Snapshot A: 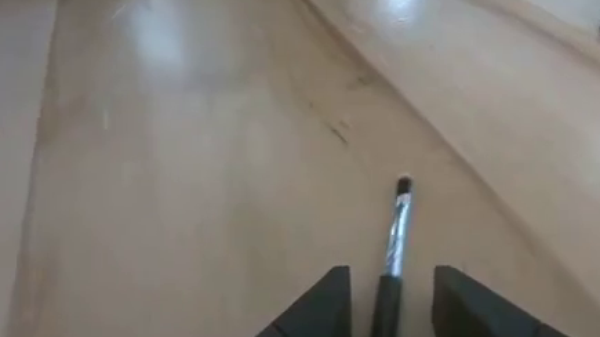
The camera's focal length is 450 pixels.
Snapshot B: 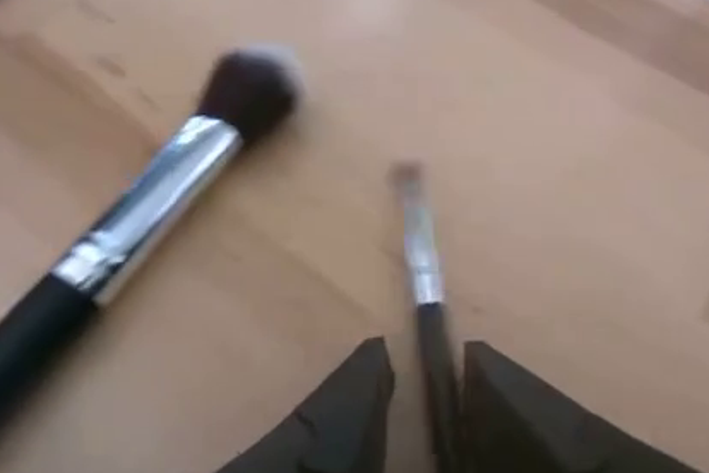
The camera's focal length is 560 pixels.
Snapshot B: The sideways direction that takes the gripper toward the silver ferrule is left.
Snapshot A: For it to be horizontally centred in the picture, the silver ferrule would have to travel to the left.
